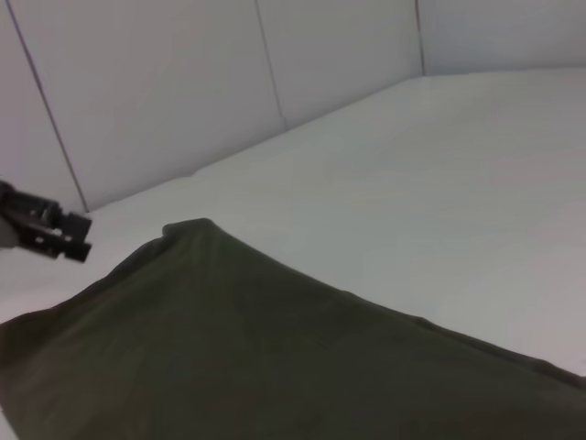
how far away is the shirt at (275, 348) from the camera in this shot
0.384 metres
Say whether the spot at (440, 29) sits closer to the lens than the spot at (172, 181) does. Answer yes or no.
no
How far does the camera sit from the spot at (422, 214)?
0.544 metres
I need to know: is the spot at (332, 269) nearer the camera than the spot at (288, 219) is? Answer yes or no.
yes
I'd like the distance from the camera to the spot at (273, 368).
0.363 metres
From where this photo was taken, how far away is the spot at (412, 16)?
1.153 metres
